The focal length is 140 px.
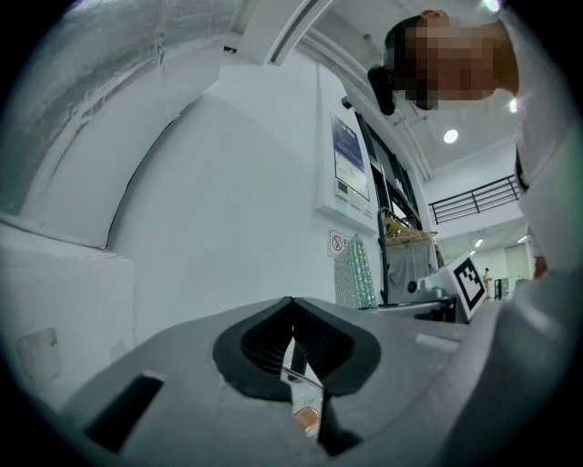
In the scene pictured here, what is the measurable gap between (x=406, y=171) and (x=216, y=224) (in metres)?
5.77

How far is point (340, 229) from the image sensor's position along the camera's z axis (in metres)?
0.59

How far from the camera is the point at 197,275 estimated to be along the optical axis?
0.28m

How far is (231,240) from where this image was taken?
0.35m

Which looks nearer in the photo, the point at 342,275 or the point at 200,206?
the point at 342,275

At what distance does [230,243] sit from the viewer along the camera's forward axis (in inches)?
13.54

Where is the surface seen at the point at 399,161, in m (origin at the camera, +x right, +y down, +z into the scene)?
(3.526, -2.271, 3.532)

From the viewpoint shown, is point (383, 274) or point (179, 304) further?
point (383, 274)

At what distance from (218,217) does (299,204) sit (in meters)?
0.28

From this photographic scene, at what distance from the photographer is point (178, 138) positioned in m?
0.30

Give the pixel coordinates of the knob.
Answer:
(308, 419)

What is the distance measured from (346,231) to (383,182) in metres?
1.80

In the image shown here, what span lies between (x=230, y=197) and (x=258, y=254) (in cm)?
18.3

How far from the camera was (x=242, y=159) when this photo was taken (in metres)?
0.41

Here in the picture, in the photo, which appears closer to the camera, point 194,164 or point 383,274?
point 194,164

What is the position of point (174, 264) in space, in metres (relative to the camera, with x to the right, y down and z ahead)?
(-0.271, 0.076, 0.259)

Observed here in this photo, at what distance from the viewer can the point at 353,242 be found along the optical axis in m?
0.15

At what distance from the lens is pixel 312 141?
64.2 cm
